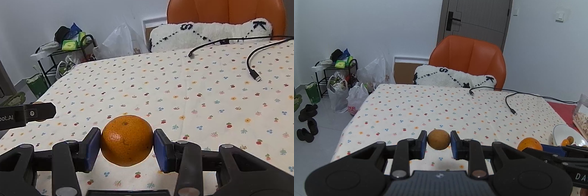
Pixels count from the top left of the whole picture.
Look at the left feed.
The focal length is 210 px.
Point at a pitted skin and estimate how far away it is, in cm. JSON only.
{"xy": [126, 140], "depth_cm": 12.2}
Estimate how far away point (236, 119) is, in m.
0.24
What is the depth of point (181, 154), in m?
0.10
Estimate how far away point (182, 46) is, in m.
0.73
